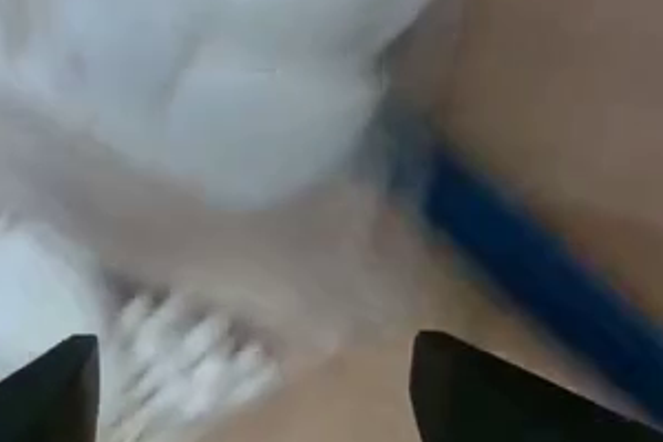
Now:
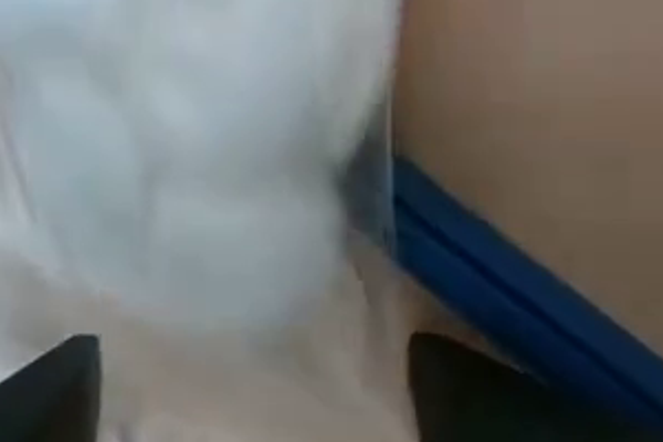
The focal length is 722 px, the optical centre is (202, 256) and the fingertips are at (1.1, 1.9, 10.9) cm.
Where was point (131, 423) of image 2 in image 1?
[166, 283]
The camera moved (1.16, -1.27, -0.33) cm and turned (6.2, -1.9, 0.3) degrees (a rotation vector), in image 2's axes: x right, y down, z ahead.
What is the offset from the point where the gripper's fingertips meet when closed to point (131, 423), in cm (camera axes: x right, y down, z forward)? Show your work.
Match in image 1: (166, 283)
Lens distortion: small
Corrected for the turn = (166, 283) rotated by (-6.2, 1.9, -0.3) degrees = (190, 362)
Parallax in y = 362 − 423 = -61 px
Pixels from centre = 362 − 256 = 106 px
Depth = (focal length × move down − pixels from centre × move ahead) ÷ parallax = (722 × (-1.27) − 106 × (-0.33)) ÷ (-61) = (-916.94 − (-34.98)) ÷ (-61) = -881.96 ÷ (-61) = 14.5 cm
Right of the camera = (x − centre x) × depth ÷ focal length = (131 − 202) × 14.5 ÷ 722 = -1.4 cm
Down from the camera = (y − centre y) × depth ÷ focal length = (423 − 256) × 14.5 ÷ 722 = 3.4 cm
Offset = (right, down, depth) − fingertips = (-1.4, 3.4, 14.5) − (1.1, 1.9, 10.9) = (-2.5, 1.5, 3.6) cm
Would closing now pinch that exact spot? no
